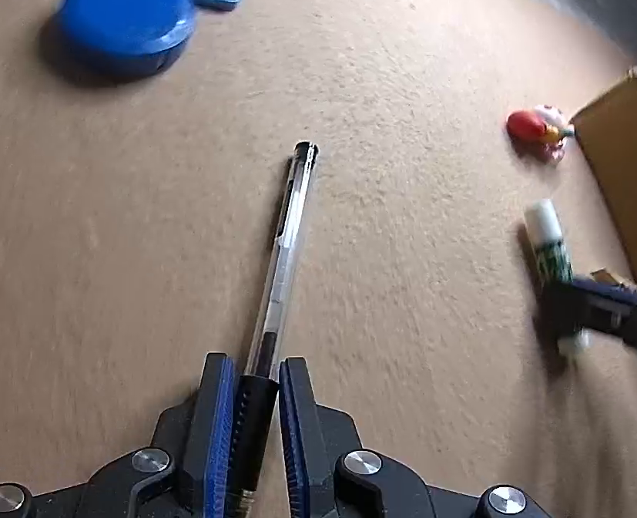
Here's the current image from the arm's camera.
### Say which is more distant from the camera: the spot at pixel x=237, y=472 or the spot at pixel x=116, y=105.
The spot at pixel x=116, y=105.

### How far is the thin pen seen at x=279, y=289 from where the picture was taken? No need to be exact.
Approximately 143 millimetres.

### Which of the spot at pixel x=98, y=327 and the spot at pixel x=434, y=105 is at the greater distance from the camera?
The spot at pixel x=434, y=105.

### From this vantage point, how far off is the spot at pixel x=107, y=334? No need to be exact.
Approximately 121 millimetres.

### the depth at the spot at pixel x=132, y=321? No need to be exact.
Approximately 125 millimetres.

